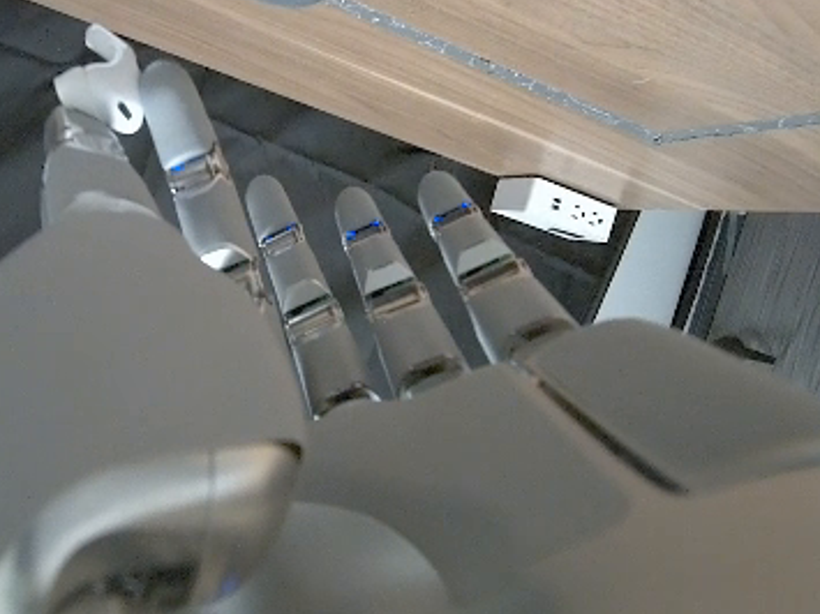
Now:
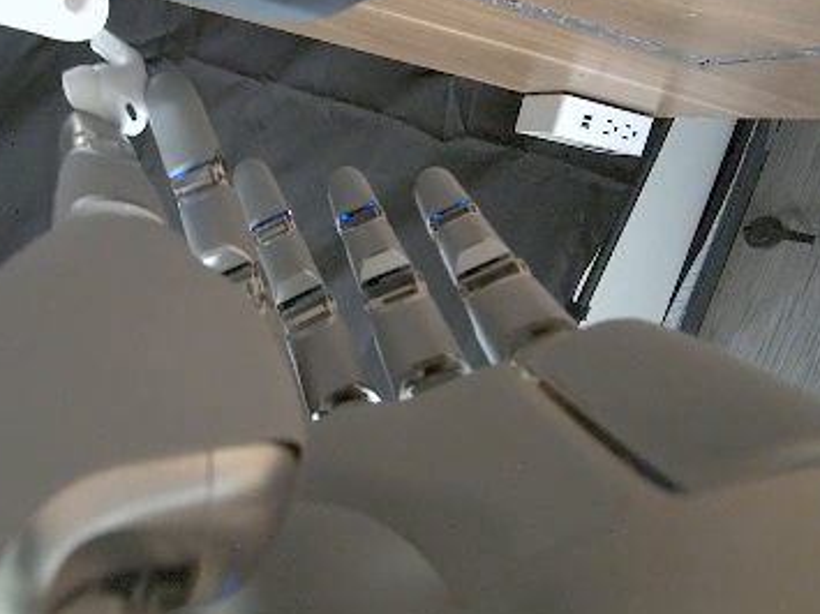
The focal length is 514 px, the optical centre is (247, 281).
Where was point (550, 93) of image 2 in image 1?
[523, 176]
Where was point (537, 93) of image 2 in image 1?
[511, 176]
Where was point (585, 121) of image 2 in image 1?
[555, 203]
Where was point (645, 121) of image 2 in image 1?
[610, 210]
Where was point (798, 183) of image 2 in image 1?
[755, 305]
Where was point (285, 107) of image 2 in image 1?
[276, 166]
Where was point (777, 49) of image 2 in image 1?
[719, 124]
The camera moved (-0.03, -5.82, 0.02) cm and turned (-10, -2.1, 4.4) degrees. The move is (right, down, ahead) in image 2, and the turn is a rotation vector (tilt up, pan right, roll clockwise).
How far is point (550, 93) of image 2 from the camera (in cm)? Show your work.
In image 1: (523, 176)
Lens distortion: small, but non-square pixels can throw off triangulation
Estimated depth ≈ 63.0 cm
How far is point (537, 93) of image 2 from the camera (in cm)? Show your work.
In image 1: (511, 176)
Lens distortion: small, but non-square pixels can throw off triangulation
Estimated depth ≈ 65.3 cm
